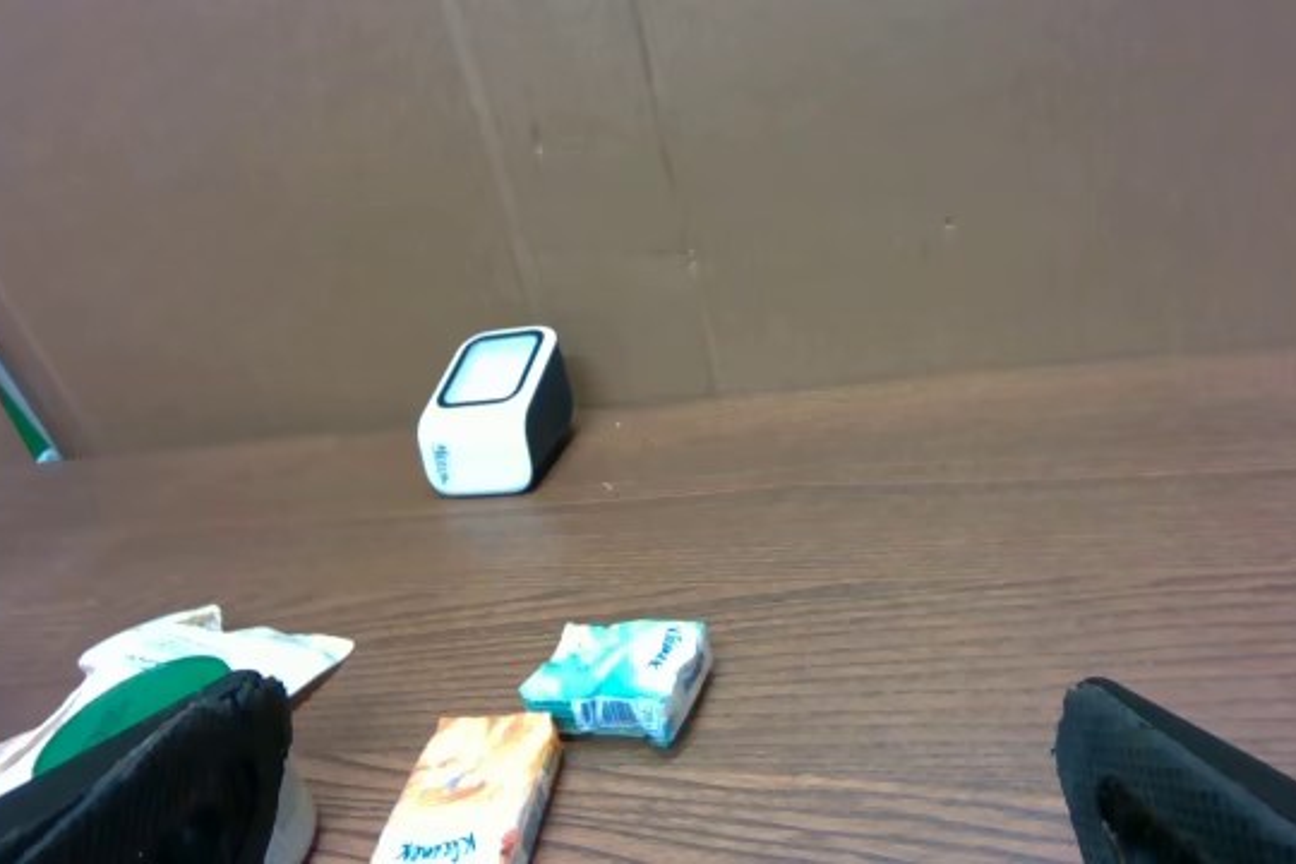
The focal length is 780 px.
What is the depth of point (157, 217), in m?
0.73
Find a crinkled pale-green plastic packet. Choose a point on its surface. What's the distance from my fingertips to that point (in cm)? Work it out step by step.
Where the fingertips would meet: at (687, 714), depth ~ 9.5 cm
Crinkled pale-green plastic packet: at (618, 682), depth ~ 32.6 cm
Forward = object depth - fingertip depth = 32.6 - 9.5 = 23.1 cm
Right of the fingertips ~ -3.0 cm
Down from the fingertips ~ 7.1 cm
Distance = sqrt(forward**2 + right**2 + down**2) = sqrt(23.1**2 + (-3.0)**2 + 7.1**2) = 24.4 cm
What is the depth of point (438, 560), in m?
0.51
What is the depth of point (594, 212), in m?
0.62
